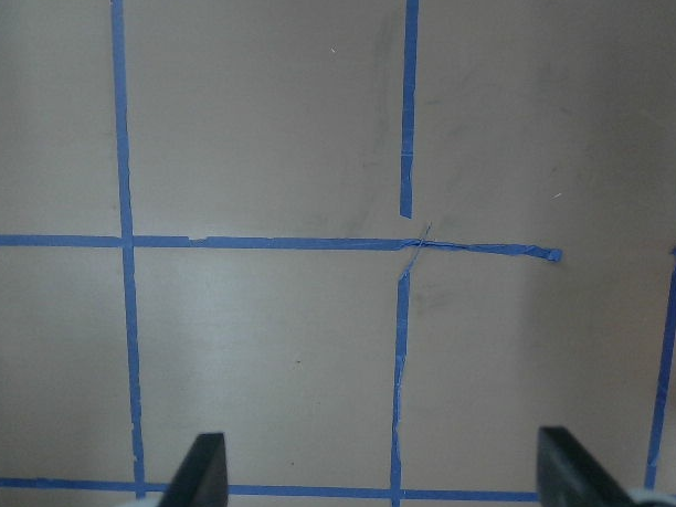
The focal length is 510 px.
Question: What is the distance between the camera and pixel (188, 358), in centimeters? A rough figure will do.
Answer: About 47cm.

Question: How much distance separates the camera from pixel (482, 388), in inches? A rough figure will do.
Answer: Maybe 18in.

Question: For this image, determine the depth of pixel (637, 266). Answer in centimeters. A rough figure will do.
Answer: It's 44cm away.

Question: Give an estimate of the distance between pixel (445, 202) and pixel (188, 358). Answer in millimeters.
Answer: That's roughly 270mm.

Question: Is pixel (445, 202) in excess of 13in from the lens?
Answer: Yes

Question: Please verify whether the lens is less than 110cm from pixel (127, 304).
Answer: Yes

